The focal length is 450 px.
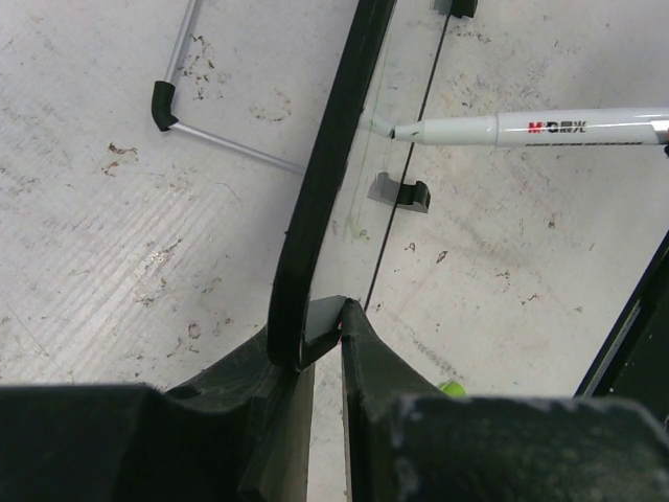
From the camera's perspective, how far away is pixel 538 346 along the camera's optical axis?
332 millimetres

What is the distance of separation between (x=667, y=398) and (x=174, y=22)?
0.46m

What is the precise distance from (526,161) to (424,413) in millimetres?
335

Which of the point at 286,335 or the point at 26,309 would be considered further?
the point at 26,309

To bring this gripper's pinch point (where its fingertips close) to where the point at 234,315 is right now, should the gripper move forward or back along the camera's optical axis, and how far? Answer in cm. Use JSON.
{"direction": "forward", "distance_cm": 12.0}

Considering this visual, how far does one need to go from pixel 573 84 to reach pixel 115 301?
1.161 feet

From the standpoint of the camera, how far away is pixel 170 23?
0.26 meters

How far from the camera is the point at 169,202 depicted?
259mm

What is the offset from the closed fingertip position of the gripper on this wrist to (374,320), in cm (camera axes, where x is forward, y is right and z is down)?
(14.6, 2.9, 2.7)

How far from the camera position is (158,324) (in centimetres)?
25.7

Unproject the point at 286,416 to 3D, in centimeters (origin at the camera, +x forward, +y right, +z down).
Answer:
(9.1, -1.0, 3.3)

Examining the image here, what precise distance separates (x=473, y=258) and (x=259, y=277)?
0.15 metres

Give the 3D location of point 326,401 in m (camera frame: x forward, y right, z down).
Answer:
(0.286, -0.005, 0.095)

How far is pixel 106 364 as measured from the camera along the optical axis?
0.817 feet

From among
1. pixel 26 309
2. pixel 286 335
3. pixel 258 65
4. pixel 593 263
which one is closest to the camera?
pixel 286 335

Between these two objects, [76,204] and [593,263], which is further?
[593,263]

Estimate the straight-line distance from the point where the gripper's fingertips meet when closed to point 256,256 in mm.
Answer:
132

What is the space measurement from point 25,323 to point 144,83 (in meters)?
0.14

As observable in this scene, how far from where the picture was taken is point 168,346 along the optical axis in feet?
0.85

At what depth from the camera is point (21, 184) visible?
23.8 cm

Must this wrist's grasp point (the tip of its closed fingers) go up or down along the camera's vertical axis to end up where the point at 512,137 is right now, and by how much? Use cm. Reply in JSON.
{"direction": "up", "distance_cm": 5.1}

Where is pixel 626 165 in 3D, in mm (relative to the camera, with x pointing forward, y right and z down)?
(357, 234, -68)

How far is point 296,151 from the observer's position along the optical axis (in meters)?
0.28

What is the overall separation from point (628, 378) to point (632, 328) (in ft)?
0.13

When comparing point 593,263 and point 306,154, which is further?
point 593,263

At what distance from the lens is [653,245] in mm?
365

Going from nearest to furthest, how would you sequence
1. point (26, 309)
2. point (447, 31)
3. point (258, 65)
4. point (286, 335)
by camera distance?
point (286, 335) → point (26, 309) → point (258, 65) → point (447, 31)
